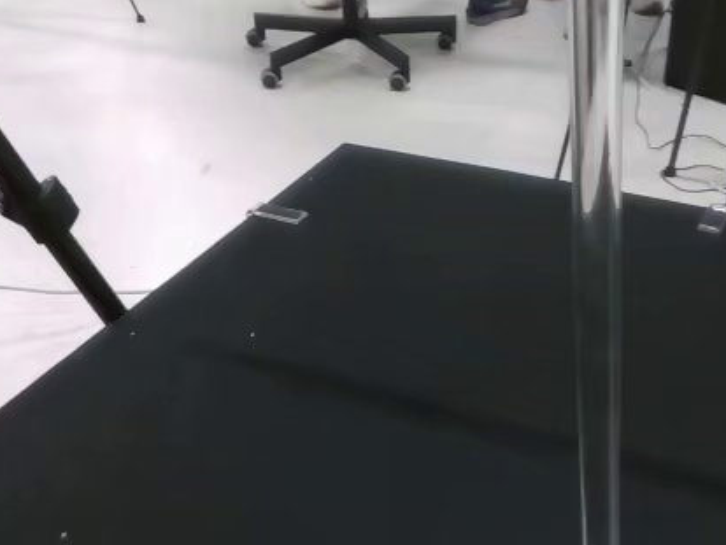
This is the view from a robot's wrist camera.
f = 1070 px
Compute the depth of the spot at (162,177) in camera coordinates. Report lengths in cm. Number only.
275.4
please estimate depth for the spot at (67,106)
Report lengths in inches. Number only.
125.1
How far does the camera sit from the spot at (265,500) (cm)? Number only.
58.8
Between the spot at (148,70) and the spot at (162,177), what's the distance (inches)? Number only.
30.3
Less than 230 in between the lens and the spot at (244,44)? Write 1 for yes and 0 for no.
1
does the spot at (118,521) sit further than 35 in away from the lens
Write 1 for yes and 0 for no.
0
